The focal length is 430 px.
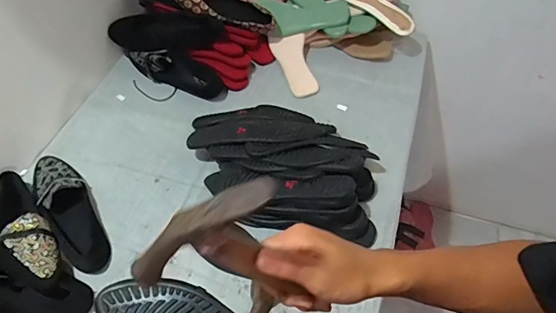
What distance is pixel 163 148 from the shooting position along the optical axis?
85.7 cm

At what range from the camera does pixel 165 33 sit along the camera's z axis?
961 mm

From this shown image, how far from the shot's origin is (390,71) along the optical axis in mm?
981

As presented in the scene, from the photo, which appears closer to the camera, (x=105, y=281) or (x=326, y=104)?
(x=105, y=281)

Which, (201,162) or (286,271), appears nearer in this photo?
(286,271)

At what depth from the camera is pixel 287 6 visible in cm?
102.0

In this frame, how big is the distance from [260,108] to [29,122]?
1.469 feet

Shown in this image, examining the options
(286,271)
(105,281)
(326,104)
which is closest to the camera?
(286,271)

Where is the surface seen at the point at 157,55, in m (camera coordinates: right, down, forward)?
(-0.264, -0.220, 0.935)

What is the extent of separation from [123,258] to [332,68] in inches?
23.61

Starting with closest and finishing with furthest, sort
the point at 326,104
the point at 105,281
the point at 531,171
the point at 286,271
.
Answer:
the point at 286,271
the point at 105,281
the point at 326,104
the point at 531,171

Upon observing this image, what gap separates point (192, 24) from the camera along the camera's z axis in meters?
0.95

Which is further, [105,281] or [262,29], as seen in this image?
[262,29]

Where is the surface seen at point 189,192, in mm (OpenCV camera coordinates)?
(-164, 66, 793)

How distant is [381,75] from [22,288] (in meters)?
0.80

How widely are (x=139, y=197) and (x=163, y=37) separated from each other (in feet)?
1.26

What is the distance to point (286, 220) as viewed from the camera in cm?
72.1

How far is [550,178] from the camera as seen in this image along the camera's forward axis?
5.031ft

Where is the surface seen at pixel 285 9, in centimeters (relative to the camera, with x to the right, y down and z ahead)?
(1.8, -35.2, 102.1)

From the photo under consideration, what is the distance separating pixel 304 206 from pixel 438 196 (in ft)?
3.42

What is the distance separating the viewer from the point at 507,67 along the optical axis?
54.46 inches

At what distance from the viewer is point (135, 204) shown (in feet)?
2.56

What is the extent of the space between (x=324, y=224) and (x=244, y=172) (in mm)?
163
